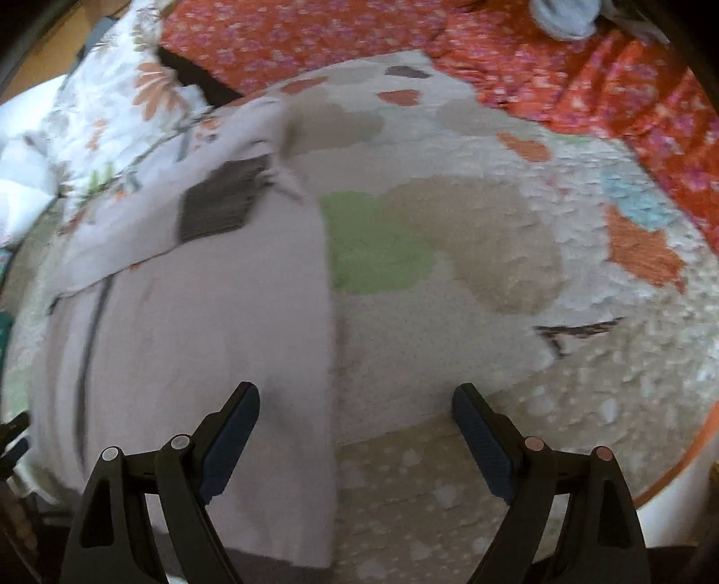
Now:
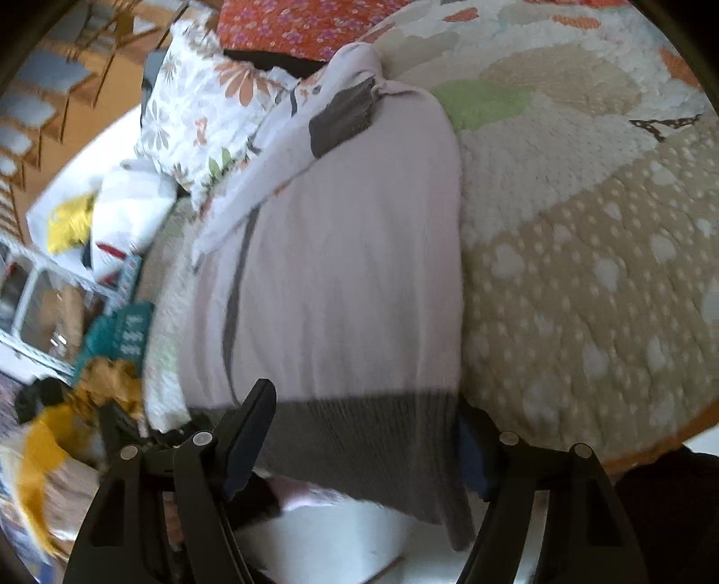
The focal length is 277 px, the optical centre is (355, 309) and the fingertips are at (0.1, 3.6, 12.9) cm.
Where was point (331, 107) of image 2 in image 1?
[210, 182]
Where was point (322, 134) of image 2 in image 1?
[191, 215]
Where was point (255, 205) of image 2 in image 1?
[109, 273]
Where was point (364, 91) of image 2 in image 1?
[249, 175]
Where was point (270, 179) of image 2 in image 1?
[129, 247]
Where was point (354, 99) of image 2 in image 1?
[235, 182]
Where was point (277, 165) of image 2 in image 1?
[139, 231]
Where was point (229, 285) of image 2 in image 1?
[78, 364]
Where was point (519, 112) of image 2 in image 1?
[409, 284]
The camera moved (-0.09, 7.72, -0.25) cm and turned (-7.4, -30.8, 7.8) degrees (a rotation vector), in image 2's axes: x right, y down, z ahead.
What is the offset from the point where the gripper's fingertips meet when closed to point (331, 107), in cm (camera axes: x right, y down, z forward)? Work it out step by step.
Match in image 1: (210, 182)
Lens distortion: too large to triangulate
Estimated depth ~ 22.5 cm
Right of the camera ~ -2.4 cm
Down from the camera ~ -20.4 cm
From the fingertips = (right, down, depth) - fingertips = (-2.4, -20.4, 22.5) - (0.1, 3.6, 12.9) = (-2.5, -24.0, 9.6) cm
Between the fingers? no
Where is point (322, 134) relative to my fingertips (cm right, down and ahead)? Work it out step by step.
Match in image 1: (191, 215)
Lens distortion: too large to triangulate
Estimated depth ~ 22.9 cm
Right of the camera ~ -3.2 cm
Down from the camera ~ -17.0 cm
From the fingertips = (right, down, depth) - fingertips = (-3.2, -17.0, 22.9) - (0.1, 3.6, 12.9) = (-3.3, -20.6, 10.0) cm
Between the fingers? no
